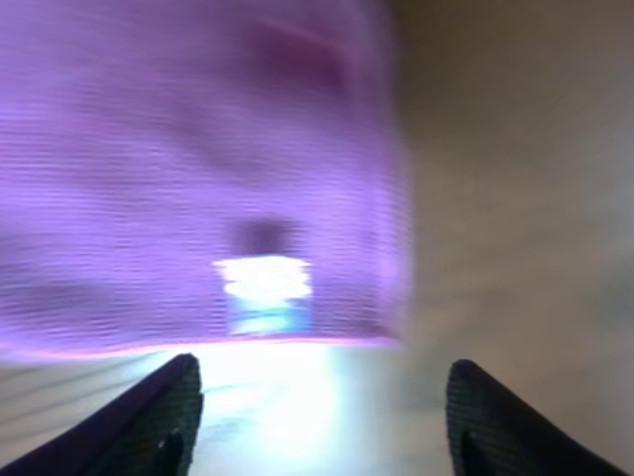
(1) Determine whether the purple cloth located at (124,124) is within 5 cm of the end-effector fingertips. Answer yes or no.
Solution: no
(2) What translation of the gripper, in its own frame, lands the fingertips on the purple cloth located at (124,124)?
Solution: 6.7 cm left, 4.5 cm up and 7.4 cm forward
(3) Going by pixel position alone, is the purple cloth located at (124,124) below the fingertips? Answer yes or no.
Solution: no
